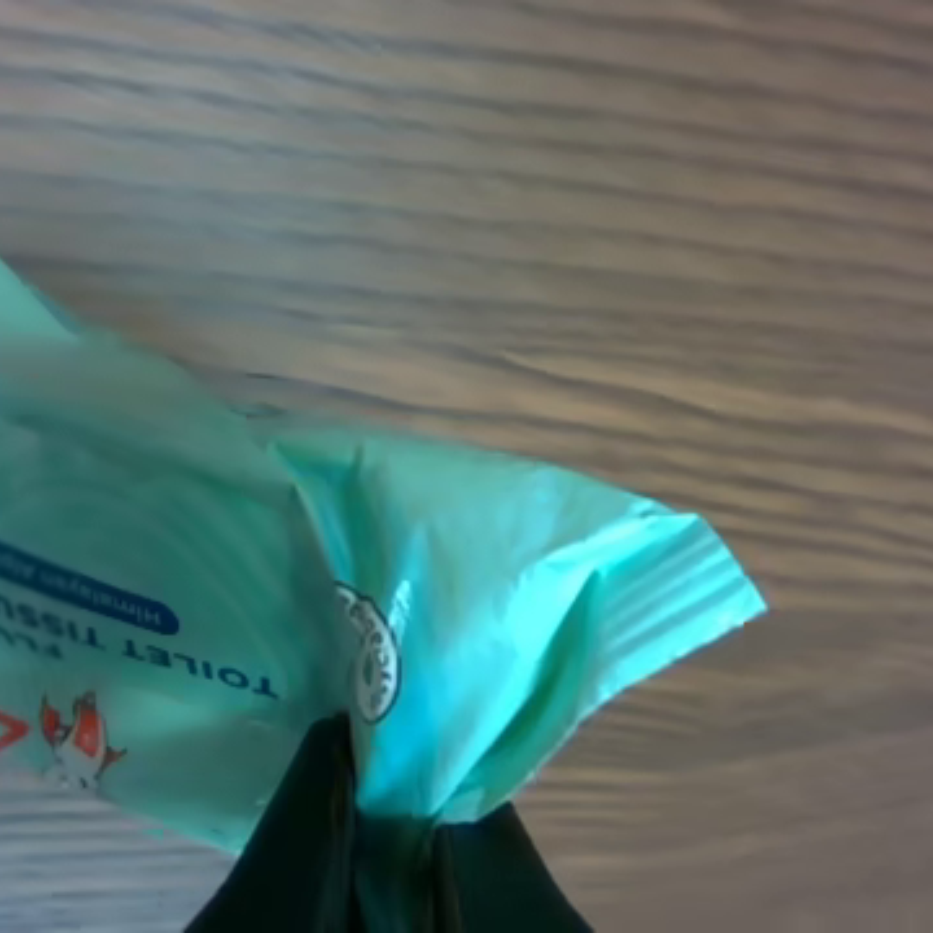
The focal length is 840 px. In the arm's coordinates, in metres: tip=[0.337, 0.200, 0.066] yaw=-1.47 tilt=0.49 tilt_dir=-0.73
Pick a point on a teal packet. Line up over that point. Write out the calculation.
Teal packet: pixel (167, 574)
Spot straight below the gripper: (269, 608)
Error right in the picture ≈ -0.022 m
Error up in the picture ≈ 0.014 m
Picture right, in the arm's axes = (cos(yaw), sin(yaw)) = (cos(-1.47), sin(-1.47)) = (0.101, -0.995)
Picture up, in the arm's axes = (-sin(yaw), cos(yaw)) = (0.995, 0.101)
Move = error right × picture right + error up × picture up = -0.022 × (0.101, -0.995) + 0.014 × (0.995, 0.101) = (0.012, 0.023) m
New position = tip + move = (0.337, 0.200) + (0.012, 0.023) = (0.349, 0.223) m
Length of the move = √(0.012² + 0.023²) = 0.026 m
Already lined up (within 0.02 m)? 0.026 ≥ 0.02, so no
